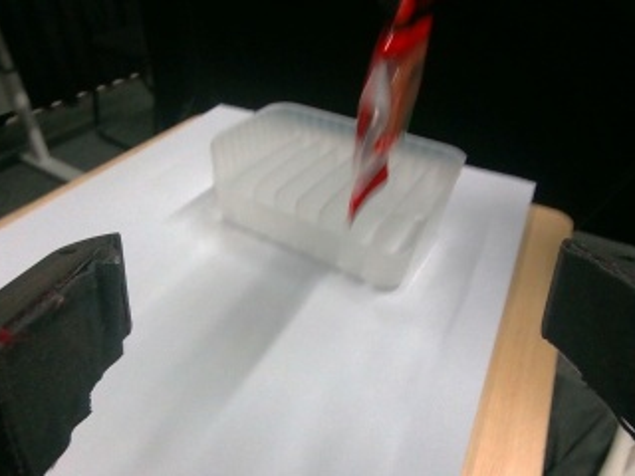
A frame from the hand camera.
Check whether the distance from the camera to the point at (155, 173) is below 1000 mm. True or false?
True
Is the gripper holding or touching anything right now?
No, there is nothing between the two dark fingers at the sides of the view, and they don't appear to be touching anything.
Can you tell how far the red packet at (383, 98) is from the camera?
Around 229 mm.
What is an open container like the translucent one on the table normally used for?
It is normally used for storing and organising small items.
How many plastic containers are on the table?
One.
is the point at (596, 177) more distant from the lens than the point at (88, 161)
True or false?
False
